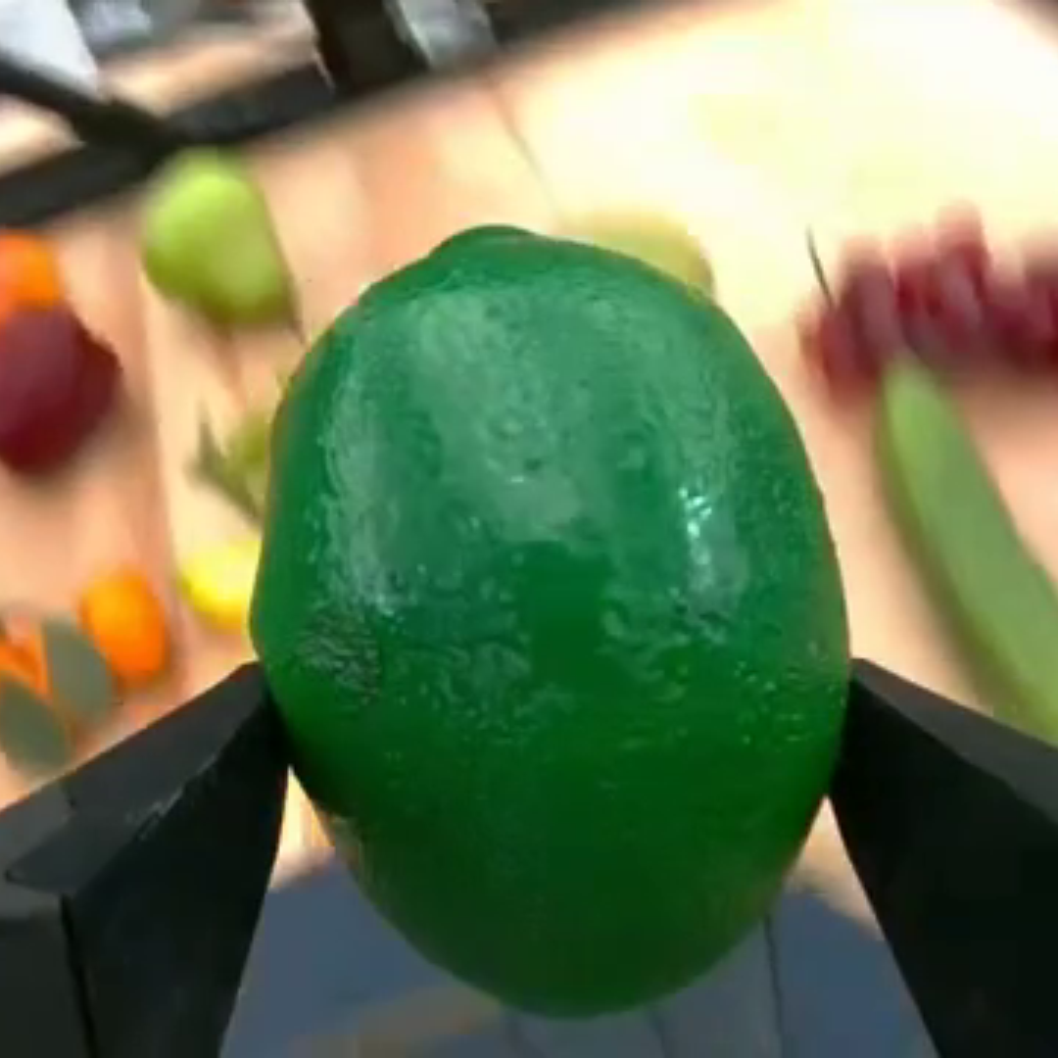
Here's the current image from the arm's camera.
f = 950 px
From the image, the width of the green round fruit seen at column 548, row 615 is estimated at 55 millimetres.
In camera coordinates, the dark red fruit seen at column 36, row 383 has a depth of 444 millimetres.
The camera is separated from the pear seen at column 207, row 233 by 476 millimetres.
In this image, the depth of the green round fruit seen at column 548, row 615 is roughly 79 millimetres.
